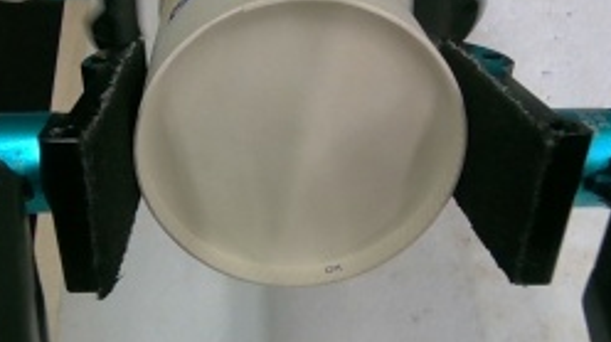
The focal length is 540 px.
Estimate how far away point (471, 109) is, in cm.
8.7
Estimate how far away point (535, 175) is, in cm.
7.1
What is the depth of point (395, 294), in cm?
18.1
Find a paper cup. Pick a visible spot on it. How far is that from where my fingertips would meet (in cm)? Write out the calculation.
Where the fingertips would meet: pixel (290, 141), depth ≈ 11.2 cm
Paper cup: pixel (301, 129), depth ≈ 8.3 cm
Ahead = object depth − fingertip depth = 8.3 − 11.2 = -2.9 cm
Right of the fingertips ≈ -0.1 cm
Down from the fingertips ≈ -0.4 cm
Total distance = √(ahead² + right² + down²) = √((-2.9)² + (-0.1)² + (-0.4)²) = 2.9 cm
